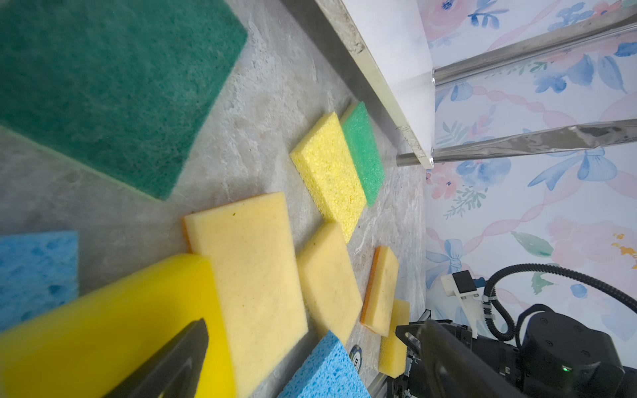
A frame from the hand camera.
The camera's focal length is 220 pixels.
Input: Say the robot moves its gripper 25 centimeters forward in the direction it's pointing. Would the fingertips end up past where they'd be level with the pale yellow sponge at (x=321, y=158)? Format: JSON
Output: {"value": true}
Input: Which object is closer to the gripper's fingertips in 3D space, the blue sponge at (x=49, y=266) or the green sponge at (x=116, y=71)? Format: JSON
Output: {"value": "blue sponge"}
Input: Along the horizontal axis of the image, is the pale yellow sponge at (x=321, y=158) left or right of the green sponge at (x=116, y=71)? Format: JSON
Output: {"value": "right"}
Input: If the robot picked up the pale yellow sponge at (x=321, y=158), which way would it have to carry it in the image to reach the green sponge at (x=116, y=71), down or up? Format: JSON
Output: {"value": "up"}
